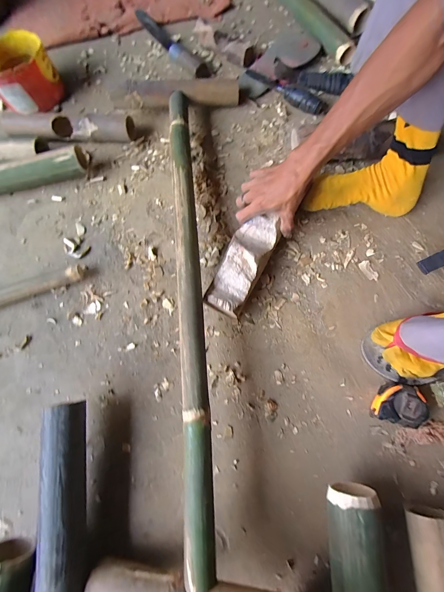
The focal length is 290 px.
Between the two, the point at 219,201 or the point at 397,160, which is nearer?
the point at 397,160

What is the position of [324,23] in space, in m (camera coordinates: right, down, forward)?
(0.235, -0.627, 0.636)

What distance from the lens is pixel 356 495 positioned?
36.5cm

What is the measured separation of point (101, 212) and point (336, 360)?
52.4 cm

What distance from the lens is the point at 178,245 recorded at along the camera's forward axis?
1.590 feet

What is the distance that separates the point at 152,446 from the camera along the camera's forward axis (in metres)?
0.462

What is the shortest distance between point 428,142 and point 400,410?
0.403 m

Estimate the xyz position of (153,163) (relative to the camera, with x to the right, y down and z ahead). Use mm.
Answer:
(-144, -283, 610)

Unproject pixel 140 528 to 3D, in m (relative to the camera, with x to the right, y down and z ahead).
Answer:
(-0.114, 0.324, 0.429)

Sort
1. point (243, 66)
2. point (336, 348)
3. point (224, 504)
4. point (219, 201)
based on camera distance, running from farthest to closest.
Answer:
point (243, 66)
point (219, 201)
point (336, 348)
point (224, 504)

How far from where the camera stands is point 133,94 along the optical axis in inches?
22.98

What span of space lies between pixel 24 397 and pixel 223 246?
1.375 ft

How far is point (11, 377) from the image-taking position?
0.499 meters

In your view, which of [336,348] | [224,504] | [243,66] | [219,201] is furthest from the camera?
[243,66]

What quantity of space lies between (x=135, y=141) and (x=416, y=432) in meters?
0.738

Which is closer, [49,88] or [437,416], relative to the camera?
[437,416]

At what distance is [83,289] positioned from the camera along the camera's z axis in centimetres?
54.5

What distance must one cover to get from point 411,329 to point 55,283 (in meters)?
0.539

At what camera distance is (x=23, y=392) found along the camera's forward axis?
0.492 metres

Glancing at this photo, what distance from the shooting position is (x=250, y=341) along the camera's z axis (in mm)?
505

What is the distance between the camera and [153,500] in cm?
44.0

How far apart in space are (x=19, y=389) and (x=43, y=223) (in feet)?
1.031
